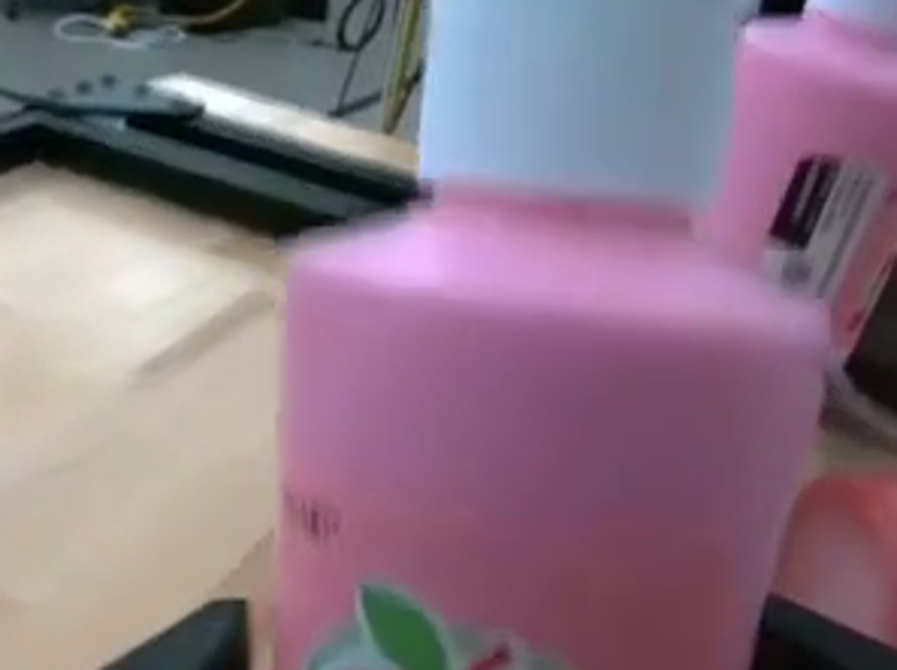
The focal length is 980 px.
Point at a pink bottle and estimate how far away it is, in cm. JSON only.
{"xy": [517, 520], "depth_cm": 7.6}
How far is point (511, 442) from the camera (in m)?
0.075
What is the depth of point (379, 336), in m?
0.077
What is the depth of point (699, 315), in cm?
7.4
